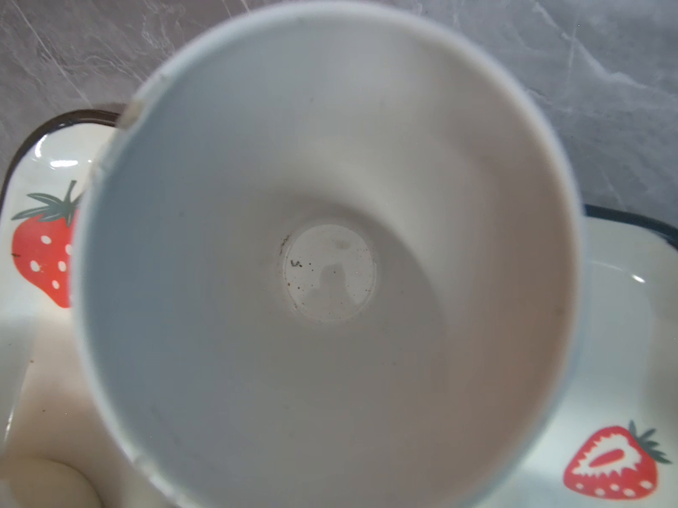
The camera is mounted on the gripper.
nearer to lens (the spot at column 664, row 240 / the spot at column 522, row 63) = spot at column 664, row 240
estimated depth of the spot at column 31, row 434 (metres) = 0.15
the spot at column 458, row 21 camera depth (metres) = 0.16
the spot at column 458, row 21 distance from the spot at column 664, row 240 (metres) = 0.14
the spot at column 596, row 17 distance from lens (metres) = 0.16
